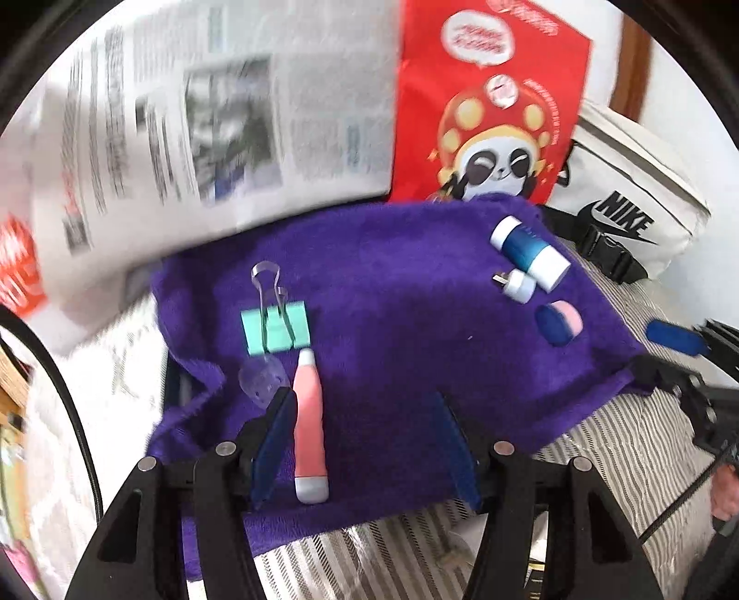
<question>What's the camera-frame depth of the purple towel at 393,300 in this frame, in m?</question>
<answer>approximately 0.203 meters</answer>
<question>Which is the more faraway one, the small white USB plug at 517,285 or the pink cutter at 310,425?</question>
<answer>the small white USB plug</answer>
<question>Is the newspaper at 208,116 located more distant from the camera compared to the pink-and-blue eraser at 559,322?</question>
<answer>nope</answer>
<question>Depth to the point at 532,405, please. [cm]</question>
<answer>approximately 15.8 centimeters</answer>
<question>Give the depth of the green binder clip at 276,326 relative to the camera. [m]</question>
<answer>approximately 0.169 meters</answer>
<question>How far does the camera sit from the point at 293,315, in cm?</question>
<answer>approximately 17.0 centimeters</answer>
